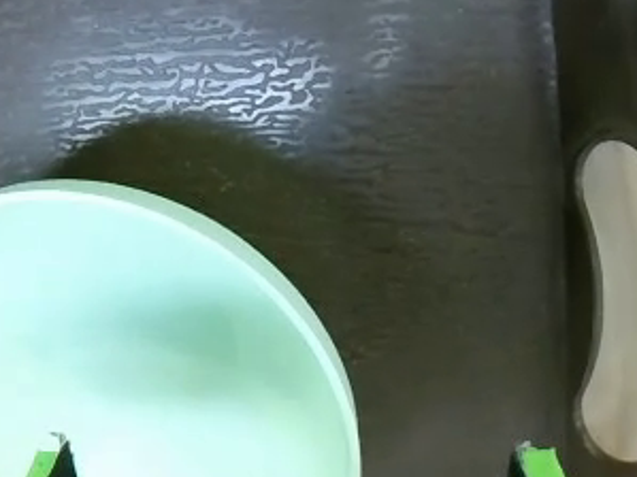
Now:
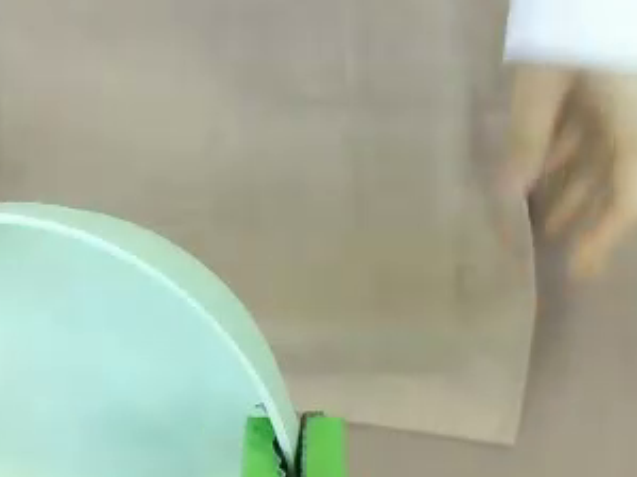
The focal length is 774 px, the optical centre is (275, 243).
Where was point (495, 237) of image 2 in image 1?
out of view
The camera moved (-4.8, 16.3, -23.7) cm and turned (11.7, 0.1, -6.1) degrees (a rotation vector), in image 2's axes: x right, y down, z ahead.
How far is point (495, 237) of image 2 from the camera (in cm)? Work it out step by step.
Match in image 1: out of view, so can't triangulate
Depth by eye ≈ 41.3 cm
